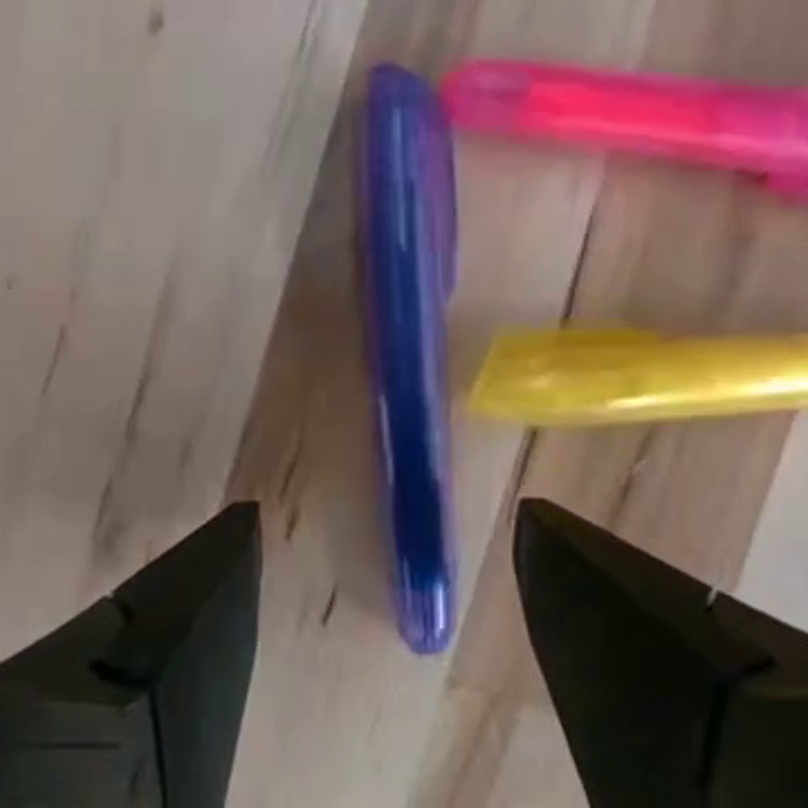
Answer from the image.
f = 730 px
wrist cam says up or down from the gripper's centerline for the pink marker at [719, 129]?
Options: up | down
up
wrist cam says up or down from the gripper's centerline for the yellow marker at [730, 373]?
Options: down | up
up
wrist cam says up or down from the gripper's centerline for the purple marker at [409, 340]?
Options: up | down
up
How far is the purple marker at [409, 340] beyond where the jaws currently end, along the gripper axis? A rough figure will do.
1 cm
